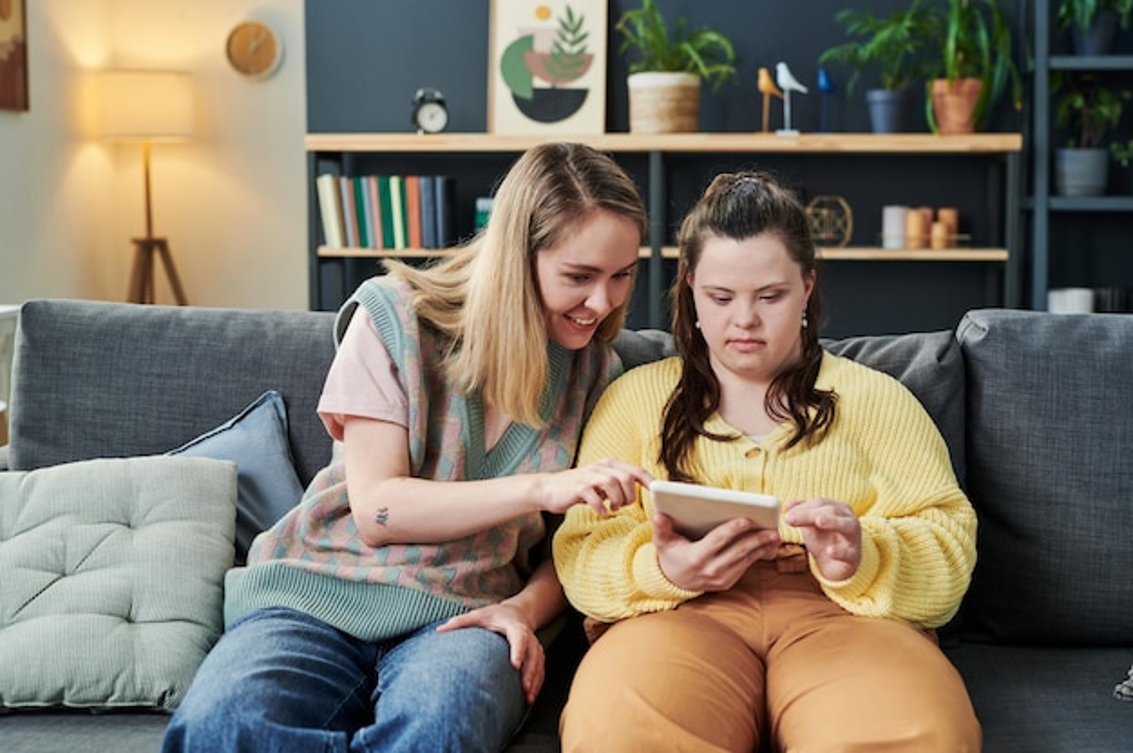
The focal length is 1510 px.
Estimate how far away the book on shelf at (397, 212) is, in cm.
491.4
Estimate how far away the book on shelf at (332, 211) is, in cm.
492.6
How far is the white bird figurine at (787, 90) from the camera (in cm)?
484.8
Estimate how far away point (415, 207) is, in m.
4.914
